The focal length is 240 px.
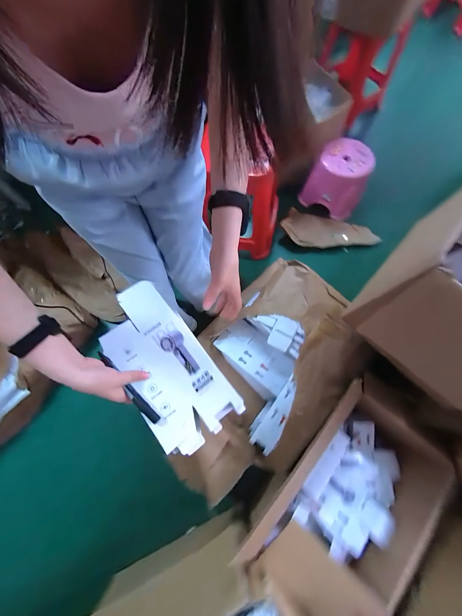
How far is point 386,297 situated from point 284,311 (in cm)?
36.9

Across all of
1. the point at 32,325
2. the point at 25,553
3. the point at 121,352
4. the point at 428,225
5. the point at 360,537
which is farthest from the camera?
the point at 25,553

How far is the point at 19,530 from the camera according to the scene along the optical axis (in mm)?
1246

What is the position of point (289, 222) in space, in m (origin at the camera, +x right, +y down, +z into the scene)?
(0.287, -0.420, 1.177)

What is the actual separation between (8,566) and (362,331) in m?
1.902

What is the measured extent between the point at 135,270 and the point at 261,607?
2.644 feet

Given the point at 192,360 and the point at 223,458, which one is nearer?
the point at 192,360

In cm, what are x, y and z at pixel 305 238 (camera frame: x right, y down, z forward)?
(36.6, -34.4, 118.6)

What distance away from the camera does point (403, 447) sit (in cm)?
75.9

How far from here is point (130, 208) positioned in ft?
1.715

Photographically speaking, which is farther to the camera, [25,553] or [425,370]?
[25,553]

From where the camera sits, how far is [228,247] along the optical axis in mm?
389

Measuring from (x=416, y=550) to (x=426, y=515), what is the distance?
3.41 inches

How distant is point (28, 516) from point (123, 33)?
2018 mm

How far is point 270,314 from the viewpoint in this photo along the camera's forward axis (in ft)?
2.612

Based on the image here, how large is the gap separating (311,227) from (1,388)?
57.02 inches

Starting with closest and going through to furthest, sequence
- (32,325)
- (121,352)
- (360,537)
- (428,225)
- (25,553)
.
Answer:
(32,325), (121,352), (428,225), (360,537), (25,553)

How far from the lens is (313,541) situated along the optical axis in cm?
60.6

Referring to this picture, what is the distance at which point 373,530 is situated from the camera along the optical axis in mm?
665

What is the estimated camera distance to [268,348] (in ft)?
2.765

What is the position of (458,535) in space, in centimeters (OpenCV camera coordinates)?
(58.7, 58.7, 62.0)

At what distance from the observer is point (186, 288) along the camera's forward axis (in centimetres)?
73.0

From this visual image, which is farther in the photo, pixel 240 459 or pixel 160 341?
pixel 240 459
